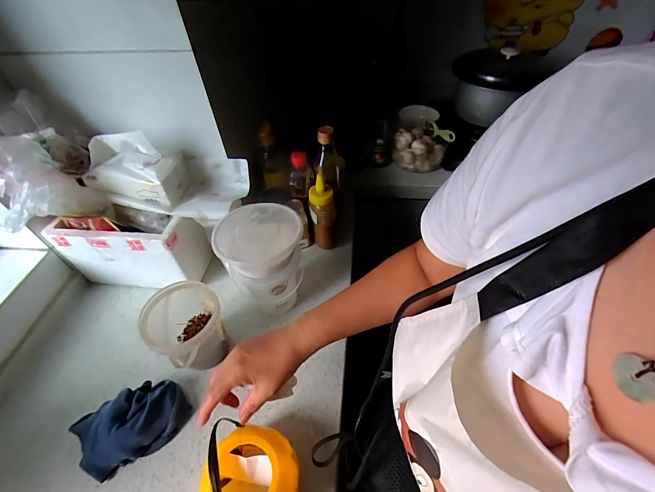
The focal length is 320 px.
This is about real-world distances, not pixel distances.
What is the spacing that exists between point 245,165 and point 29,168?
0.32m

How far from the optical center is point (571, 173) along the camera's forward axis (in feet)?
0.60

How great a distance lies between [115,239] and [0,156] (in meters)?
0.19

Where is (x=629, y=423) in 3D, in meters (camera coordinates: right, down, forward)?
(0.147, 0.087, 0.156)

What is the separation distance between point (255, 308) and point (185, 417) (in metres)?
0.22

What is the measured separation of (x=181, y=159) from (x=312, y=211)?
270 millimetres

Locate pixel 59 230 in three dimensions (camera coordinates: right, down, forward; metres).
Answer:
(-0.497, -0.029, 0.594)

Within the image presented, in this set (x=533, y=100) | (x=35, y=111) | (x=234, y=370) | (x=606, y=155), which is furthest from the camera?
(x=35, y=111)

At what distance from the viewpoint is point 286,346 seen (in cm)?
37.7

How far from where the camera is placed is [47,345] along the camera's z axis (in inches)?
23.76

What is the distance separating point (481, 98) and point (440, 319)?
0.87 metres

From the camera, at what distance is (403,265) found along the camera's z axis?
42.0 centimetres

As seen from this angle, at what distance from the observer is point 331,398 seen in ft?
1.76

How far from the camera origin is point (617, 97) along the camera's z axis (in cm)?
16.9

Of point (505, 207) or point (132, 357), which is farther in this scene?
point (132, 357)

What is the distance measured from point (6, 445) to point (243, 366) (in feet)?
1.55

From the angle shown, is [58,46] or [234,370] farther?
[58,46]

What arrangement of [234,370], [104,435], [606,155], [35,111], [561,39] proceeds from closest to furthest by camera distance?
1. [606,155]
2. [234,370]
3. [104,435]
4. [35,111]
5. [561,39]

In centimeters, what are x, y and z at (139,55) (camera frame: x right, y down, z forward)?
(-28.4, -28.8, 48.4)

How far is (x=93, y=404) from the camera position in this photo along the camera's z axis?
1.775ft

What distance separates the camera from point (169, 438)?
49.9cm

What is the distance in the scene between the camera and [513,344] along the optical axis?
19.9cm

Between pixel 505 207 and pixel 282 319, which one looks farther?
pixel 282 319
